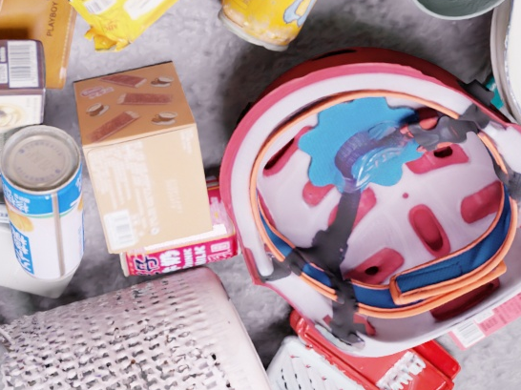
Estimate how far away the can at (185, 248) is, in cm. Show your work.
Edges: (119, 256), (229, 219)
True size ≈ 9.1 cm
Apparent size = sqrt((229 - 119)^2 + (256 - 219)^2) = 116 px
Focal length ≈ 880 px
Distance = focal length * true size / apparent size = 880 * 9.1 / 116 = 69.0 cm
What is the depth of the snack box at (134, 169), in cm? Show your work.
Edges: (125, 71), (162, 244)
True size ≈ 12.7 cm
Apparent size = sqrt((162 - 125)^2 + (244 - 71)^2) = 177 px
Distance = focal length * true size / apparent size = 880 * 12.7 / 177 = 63.1 cm
